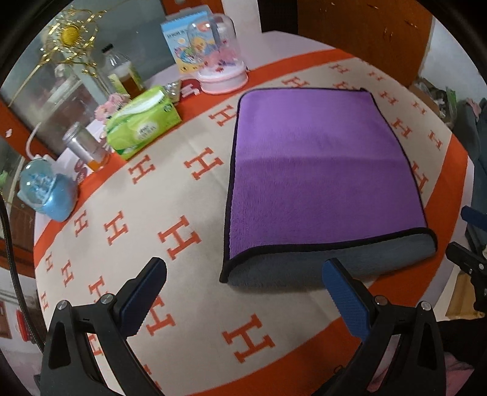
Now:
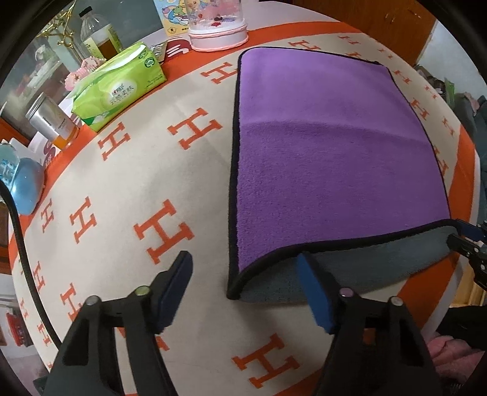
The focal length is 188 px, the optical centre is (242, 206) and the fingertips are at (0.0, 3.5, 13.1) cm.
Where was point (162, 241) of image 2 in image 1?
[178, 244]
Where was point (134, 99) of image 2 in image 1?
[156, 136]
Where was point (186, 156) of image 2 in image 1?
[197, 184]
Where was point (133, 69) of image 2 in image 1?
[155, 112]
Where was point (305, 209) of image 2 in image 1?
[278, 222]
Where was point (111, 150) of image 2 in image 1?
[140, 176]
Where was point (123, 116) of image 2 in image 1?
[148, 150]
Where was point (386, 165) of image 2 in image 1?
[352, 185]
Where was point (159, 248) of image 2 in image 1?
[176, 249]
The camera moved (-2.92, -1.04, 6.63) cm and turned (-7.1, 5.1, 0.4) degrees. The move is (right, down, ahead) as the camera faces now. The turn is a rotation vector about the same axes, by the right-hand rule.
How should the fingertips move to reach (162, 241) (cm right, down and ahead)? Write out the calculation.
In image 1: (178, 244)
Lens distortion: small
Corrected for the turn = (178, 244) rotated by (7.1, -5.1, -0.4) degrees = (160, 222)
Parallax in y = 222 - 241 = -19 px
Pixels from centre = 222 - 206 = 16 px
Depth = (focal length * move down - pixels from centre * move ahead) / parallax = (188 * (-1.04) - 16 * 6.63) / (-19) = (-195.52 - 106.08) / (-19) = -301.6 / (-19) = 15.9 cm
Right of the camera: about -7.3 cm
Down from the camera: about 3.2 cm
Offset = (right, down, depth) - fingertips = (-7.3, 3.2, 15.9) - (0.0, 3.5, 13.1) = (-7.3, -0.3, 2.8) cm
Between the fingers? no
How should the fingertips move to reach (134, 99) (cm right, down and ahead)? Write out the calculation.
In image 1: (156, 136)
Lens distortion: too large to triangulate
Estimated depth: about 20.2 cm
Right of the camera: about -15.3 cm
Down from the camera: about -15.1 cm
Offset = (right, down, depth) - fingertips = (-15.3, -15.1, 20.2) - (0.0, 3.5, 13.1) = (-15.3, -18.6, 7.1) cm
Between the fingers? no
